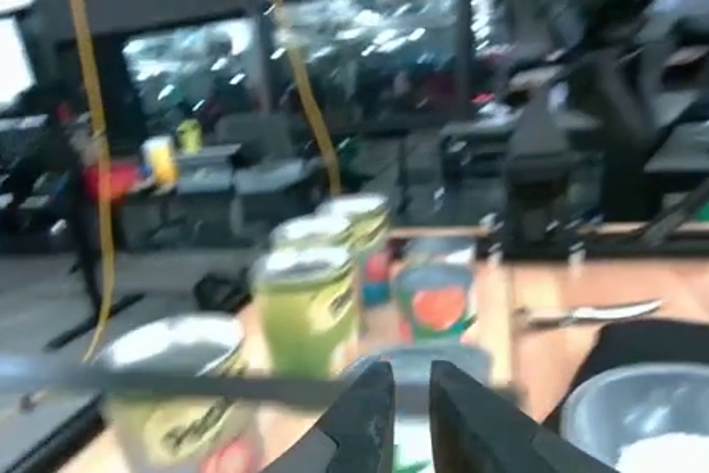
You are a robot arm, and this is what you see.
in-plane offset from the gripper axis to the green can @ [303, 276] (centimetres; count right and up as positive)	(-4.6, -4.5)
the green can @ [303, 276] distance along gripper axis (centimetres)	20.6
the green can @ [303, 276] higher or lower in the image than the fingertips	higher
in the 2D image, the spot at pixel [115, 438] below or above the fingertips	below
